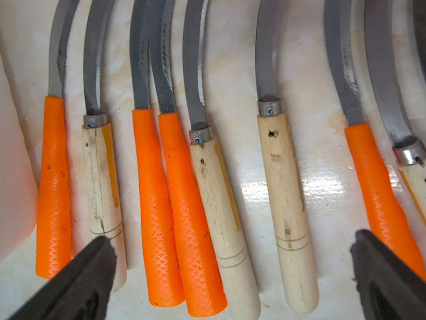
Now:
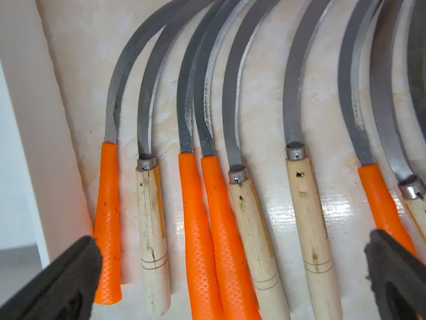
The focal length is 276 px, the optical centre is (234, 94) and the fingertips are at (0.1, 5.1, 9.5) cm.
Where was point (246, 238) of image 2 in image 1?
[208, 208]
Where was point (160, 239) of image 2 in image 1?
[112, 208]
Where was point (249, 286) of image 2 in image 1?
[212, 263]
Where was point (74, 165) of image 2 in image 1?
[16, 124]
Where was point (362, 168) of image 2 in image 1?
[350, 128]
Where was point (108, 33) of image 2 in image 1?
out of view
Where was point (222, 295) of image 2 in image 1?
[182, 273]
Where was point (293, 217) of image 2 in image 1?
[265, 185]
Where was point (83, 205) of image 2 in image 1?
[27, 169]
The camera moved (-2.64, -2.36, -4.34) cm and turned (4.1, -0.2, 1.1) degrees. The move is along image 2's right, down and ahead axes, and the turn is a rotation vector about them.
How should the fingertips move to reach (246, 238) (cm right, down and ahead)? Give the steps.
In image 1: (208, 208)
Lens distortion: small
With the camera's turn undone = (208, 208) rotated by (-4.1, 0.2, -1.1) degrees = (211, 232)
Shift in x = 211 − 246 = -35 px
Pixels from centre = 211 − 234 = -23 px
Depth = (focal length × move right − pixels from centre × move ahead) ÷ shift = (276 × (-2.64) − (-23) × (-4.34)) ÷ (-35) = (-728.64 − 99.82) ÷ (-35) = -828.46 ÷ (-35) = 23.7 cm
Right of the camera ≈ 1.1 cm
Down from the camera ≈ 11.6 cm
From the fingertips = (right, down, depth) − fingertips = (1.1, 11.6, 23.7) − (0.1, 5.1, 9.5) = (1.0, 6.5, 14.2) cm
If I closed now, would that point be between the fingertips? no
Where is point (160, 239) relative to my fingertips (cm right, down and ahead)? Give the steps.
In image 1: (112, 208)
Lens distortion: small
With the camera's turn undone = (112, 208) rotated by (-4.1, 0.2, -1.1) degrees = (112, 234)
Shift in x = 112 − 160 = -48 px
Pixels from centre = 112 − 234 = -122 px
Depth = (focal length × move right − pixels from centre × move ahead) ÷ shift = (276 × (-2.64) − (-122) × (-4.34)) ÷ (-48) = (-728.64 − 529.48) ÷ (-48) = -1258.12 ÷ (-48) = 26.2 cm
Right of the camera ≈ -7.0 cm
Down from the camera ≈ 12.9 cm
From the fingertips = (right, down, depth) − fingertips = (-7.0, 12.9, 26.2) − (0.1, 5.1, 9.5) = (-7.1, 7.8, 16.7) cm
If I closed now, would that point be between the fingertips? no
